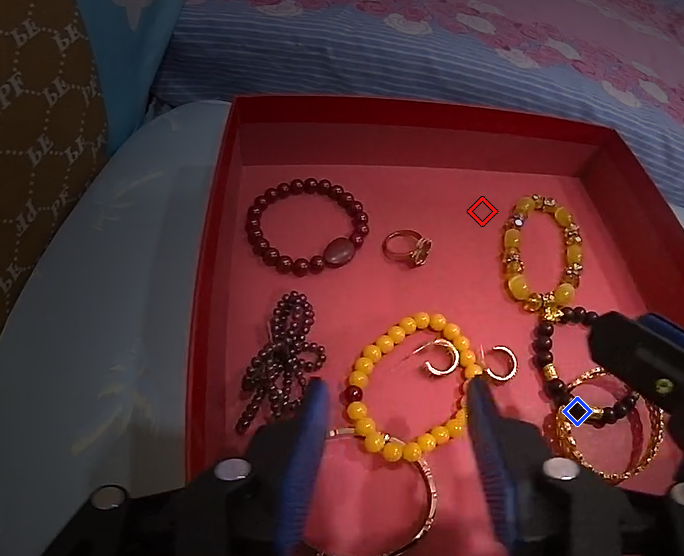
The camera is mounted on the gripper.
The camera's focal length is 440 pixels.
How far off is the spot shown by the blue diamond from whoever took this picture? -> 16.9 cm
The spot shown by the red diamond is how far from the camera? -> 24.2 cm
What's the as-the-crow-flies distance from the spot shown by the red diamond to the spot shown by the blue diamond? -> 12.6 cm
